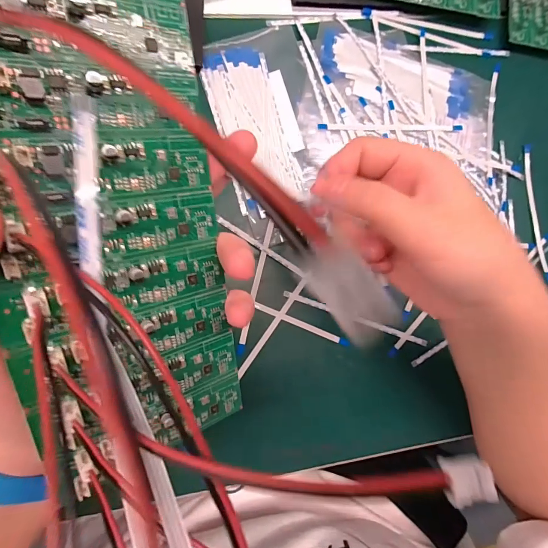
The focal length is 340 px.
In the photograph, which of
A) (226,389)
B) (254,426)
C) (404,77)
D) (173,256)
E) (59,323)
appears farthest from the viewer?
(404,77)

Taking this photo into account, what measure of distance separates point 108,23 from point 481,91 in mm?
303

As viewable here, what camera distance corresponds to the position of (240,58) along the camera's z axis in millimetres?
262

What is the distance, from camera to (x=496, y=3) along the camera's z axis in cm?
29.3

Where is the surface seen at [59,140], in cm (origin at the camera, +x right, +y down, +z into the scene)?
(-6.9, -4.3, 11.0)

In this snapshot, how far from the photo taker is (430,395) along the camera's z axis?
26.2 centimetres

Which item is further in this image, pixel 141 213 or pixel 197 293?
pixel 197 293

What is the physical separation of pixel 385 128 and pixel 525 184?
0.456 feet

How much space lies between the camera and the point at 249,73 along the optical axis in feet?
0.861

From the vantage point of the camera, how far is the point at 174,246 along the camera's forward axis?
0.456 ft

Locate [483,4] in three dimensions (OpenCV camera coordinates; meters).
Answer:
(0.180, -0.232, 0.292)

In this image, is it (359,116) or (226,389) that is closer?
(226,389)

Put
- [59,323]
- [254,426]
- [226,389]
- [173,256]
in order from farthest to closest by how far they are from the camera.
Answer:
1. [254,426]
2. [226,389]
3. [173,256]
4. [59,323]

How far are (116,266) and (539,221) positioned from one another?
0.335 meters

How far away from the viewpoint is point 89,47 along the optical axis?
11.2 cm

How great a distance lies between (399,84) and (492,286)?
7.84 inches

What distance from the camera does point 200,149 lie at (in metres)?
0.138

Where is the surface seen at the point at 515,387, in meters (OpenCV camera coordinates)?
(0.143, 0.067, 0.201)

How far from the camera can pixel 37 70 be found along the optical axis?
4.08 inches

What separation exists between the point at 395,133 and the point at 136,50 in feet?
0.686

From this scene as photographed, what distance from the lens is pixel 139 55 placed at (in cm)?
12.1

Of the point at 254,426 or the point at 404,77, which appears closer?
the point at 254,426
